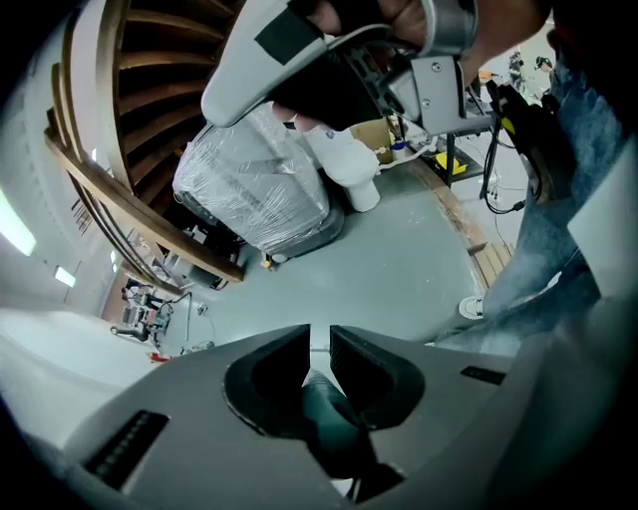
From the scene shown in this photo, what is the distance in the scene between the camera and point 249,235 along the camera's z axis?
3.997 ft

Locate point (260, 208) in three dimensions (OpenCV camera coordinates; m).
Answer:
(-0.414, -0.325, 0.997)

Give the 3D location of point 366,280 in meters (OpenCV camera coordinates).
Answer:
(0.345, 0.191, 1.075)

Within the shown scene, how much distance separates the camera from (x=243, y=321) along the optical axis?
144.5cm

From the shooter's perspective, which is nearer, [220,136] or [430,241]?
[220,136]

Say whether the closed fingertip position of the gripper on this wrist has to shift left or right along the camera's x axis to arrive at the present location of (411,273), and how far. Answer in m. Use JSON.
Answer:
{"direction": "right", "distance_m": 0.622}

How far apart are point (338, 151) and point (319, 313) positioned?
1.301 meters

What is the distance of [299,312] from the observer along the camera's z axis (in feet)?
3.951

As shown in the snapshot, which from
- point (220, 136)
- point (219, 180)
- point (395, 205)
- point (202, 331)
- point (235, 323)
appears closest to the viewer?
point (220, 136)

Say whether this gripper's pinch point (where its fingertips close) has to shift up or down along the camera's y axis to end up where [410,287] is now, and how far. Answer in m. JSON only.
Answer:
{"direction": "down", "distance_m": 0.165}

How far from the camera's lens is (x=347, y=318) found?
1.007 m

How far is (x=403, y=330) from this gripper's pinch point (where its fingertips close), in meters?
0.954

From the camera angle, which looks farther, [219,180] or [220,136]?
[219,180]

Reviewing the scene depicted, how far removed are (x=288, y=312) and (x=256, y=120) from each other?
1.394 metres

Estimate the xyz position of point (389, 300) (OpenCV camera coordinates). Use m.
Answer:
(0.465, 0.306, 0.931)

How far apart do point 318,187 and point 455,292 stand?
46.95 inches

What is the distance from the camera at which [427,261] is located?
3.012ft

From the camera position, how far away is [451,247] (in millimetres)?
869

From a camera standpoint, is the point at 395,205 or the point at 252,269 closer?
the point at 395,205

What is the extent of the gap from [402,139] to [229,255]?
8.880 feet

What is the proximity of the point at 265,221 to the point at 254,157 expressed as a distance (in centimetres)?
46.4

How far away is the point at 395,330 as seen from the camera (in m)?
0.825

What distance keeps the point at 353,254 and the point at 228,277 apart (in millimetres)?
1468

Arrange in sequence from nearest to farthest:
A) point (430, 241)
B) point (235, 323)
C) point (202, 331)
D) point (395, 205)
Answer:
point (430, 241) < point (395, 205) < point (235, 323) < point (202, 331)

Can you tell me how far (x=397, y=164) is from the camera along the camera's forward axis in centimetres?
150.6

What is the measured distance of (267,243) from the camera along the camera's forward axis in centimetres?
131.5

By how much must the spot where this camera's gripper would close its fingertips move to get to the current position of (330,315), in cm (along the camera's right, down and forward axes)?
(7.4, 40.0, 96.5)
